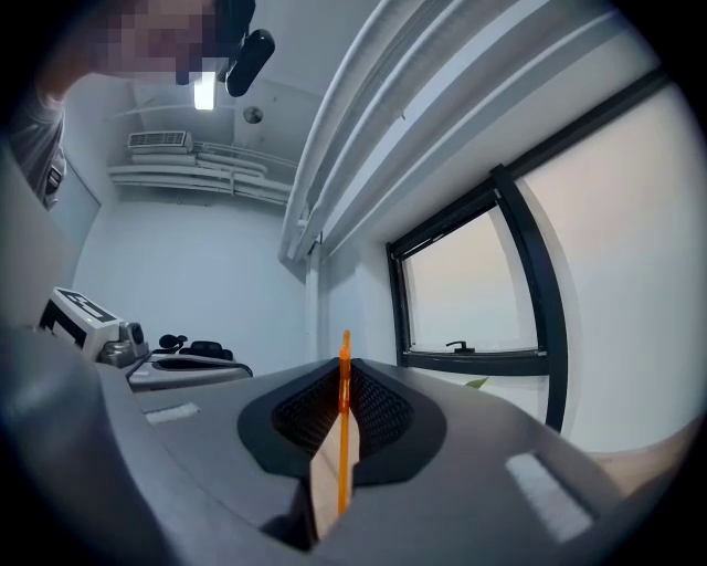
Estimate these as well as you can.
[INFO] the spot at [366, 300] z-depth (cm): 109
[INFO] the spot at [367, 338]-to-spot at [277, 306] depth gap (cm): 73
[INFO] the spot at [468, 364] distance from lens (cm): 67
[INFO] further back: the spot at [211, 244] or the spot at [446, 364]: spot at [211, 244]
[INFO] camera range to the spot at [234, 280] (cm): 160
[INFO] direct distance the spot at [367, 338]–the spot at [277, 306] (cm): 119
